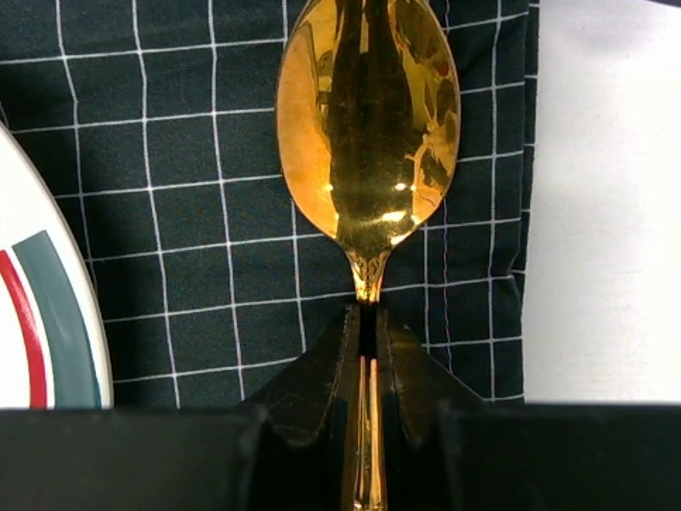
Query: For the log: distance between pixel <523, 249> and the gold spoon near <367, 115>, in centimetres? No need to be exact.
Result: roughly 6 centimetres
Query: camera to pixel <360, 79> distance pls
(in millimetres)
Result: Its depth is about 112 millimetres.
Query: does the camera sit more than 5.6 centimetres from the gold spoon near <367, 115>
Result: yes
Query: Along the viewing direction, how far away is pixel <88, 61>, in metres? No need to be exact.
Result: 0.13 metres or so.
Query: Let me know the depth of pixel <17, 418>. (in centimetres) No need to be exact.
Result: Pixel <17, 418> sits about 4 centimetres away.
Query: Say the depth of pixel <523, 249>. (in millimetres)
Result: About 145 millimetres.
